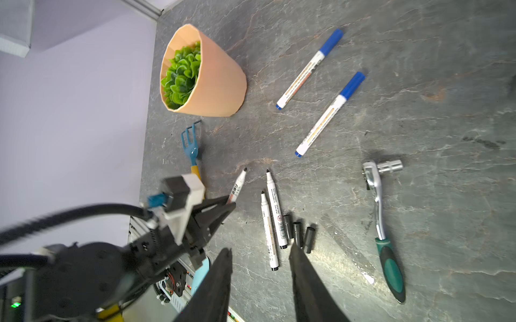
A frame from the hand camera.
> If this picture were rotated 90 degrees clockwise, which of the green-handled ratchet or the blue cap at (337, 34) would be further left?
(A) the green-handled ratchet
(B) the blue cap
A
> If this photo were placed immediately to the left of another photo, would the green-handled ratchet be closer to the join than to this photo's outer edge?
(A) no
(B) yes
B
